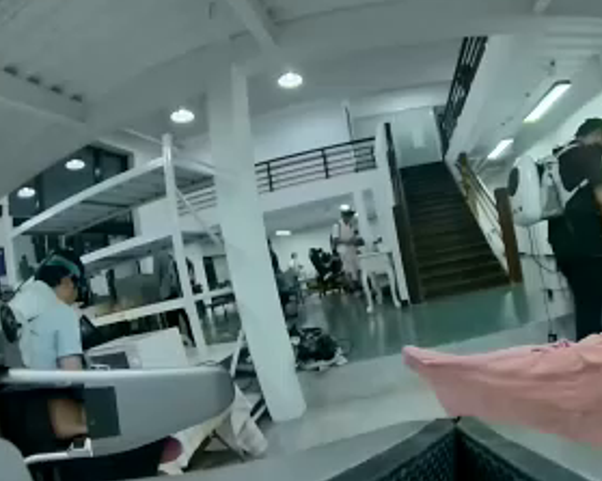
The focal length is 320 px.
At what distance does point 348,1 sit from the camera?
2178 millimetres

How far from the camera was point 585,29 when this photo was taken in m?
2.00

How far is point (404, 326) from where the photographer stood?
290.5cm

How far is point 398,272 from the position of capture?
12.951 feet

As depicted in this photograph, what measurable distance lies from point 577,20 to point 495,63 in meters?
1.10

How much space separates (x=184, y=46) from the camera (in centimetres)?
259.9

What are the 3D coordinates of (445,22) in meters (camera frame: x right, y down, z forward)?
(0.895, -1.636, 2.018)

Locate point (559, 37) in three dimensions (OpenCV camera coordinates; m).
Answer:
(2.258, -2.121, 2.223)

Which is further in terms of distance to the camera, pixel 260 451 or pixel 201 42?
pixel 201 42

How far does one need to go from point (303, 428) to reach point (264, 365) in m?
0.51

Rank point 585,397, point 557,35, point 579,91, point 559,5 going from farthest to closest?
point 579,91 > point 557,35 > point 559,5 > point 585,397

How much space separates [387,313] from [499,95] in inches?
121.10

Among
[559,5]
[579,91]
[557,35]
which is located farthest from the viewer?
[579,91]

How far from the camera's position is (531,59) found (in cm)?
264.8

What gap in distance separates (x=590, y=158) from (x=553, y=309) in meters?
1.36

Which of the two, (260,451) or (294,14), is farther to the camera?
(294,14)

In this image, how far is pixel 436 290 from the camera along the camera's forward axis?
155.67 inches

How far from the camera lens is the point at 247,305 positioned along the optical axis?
2.42m

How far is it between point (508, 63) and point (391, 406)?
3.31 metres

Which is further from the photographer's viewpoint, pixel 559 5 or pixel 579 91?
pixel 579 91

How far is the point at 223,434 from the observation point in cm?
174.0

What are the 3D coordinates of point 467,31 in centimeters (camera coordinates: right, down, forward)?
(110.1, -165.6, 206.5)

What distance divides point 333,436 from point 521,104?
15.223ft
